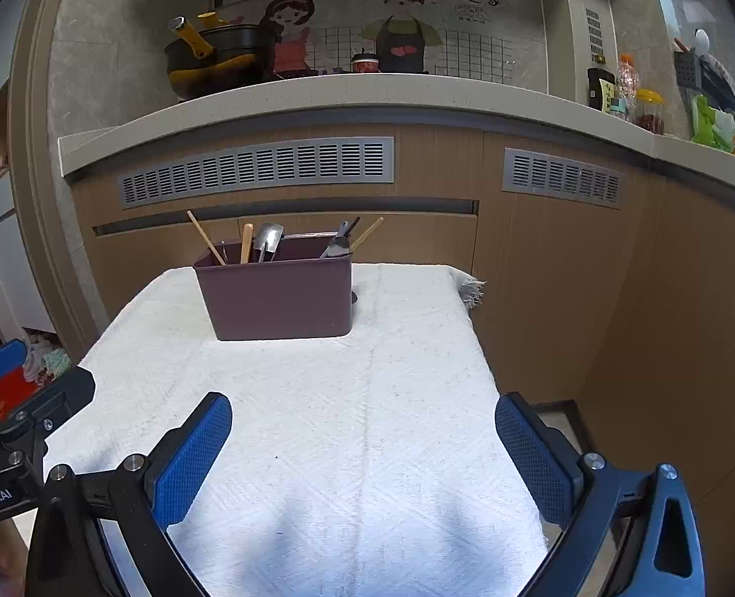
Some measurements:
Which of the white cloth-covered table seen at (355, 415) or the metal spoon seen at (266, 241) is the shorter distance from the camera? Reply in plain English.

It's the white cloth-covered table.

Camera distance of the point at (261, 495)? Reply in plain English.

It's roughly 20.2cm from the lens.

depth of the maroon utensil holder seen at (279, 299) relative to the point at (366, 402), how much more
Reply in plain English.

Approximately 5.8cm.

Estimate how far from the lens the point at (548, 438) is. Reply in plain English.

About 7.4cm.

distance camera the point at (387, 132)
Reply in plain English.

That's 46.3cm.

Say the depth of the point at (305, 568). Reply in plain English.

15.1cm, roughly.

